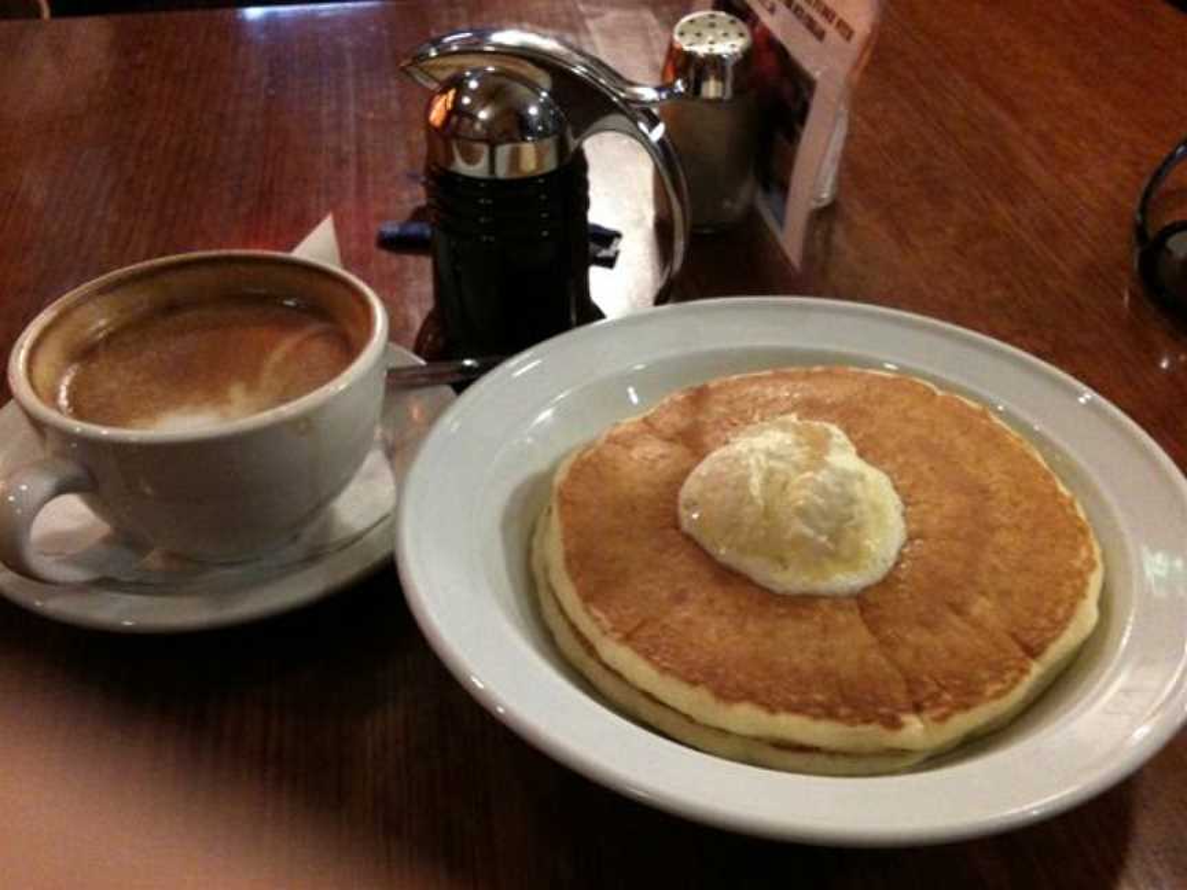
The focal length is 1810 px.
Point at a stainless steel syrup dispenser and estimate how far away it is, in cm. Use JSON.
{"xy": [524, 180], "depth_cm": 64.8}
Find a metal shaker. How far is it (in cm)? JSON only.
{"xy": [713, 114], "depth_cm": 77.1}
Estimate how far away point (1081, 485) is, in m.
0.590
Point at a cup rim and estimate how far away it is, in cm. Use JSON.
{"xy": [209, 431], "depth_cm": 54.2}
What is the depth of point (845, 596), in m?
0.543
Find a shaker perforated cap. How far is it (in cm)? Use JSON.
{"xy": [709, 55], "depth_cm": 75.7}
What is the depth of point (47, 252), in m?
0.777
